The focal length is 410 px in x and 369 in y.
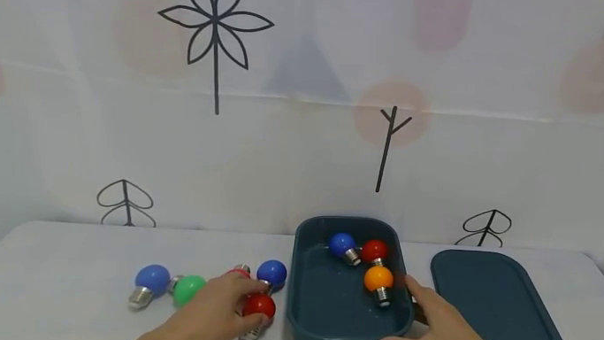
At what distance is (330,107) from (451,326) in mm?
355

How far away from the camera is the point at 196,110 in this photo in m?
0.629

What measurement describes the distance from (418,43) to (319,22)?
137mm

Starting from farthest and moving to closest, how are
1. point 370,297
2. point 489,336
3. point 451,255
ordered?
point 451,255, point 370,297, point 489,336

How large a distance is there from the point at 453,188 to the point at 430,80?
0.719ft

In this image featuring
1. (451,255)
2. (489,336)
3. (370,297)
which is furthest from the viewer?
(451,255)

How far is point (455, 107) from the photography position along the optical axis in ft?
1.919

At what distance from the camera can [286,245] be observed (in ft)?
2.527

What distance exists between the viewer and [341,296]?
63.6cm

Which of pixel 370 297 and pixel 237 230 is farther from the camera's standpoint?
pixel 237 230

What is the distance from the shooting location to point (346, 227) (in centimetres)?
69.6

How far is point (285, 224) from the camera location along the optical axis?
0.758m

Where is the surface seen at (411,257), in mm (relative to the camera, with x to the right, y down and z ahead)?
(189, 166, 707)

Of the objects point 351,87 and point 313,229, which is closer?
point 351,87

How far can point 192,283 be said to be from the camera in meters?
0.615

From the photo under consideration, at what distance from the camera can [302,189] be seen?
0.706 m

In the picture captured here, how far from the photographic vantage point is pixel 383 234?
2.197 ft

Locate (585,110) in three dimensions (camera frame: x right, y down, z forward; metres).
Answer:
(0.419, -0.096, 0.558)

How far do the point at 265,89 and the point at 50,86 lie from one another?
30.6 centimetres

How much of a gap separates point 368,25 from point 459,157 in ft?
0.900

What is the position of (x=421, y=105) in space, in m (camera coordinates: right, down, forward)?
(0.176, -0.105, 0.590)

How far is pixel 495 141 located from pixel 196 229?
1.757ft

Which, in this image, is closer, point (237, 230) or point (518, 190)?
point (518, 190)
